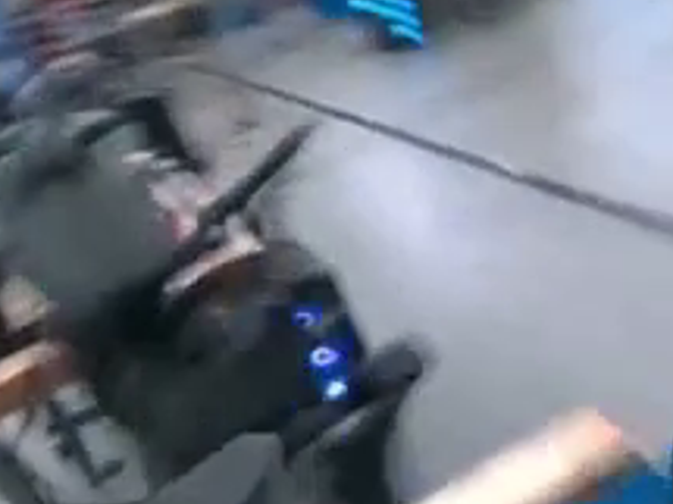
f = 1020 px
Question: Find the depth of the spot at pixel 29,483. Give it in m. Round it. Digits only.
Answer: 2.08

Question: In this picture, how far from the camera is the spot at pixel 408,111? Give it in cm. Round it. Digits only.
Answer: 520

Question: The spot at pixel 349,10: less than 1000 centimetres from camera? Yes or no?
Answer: yes

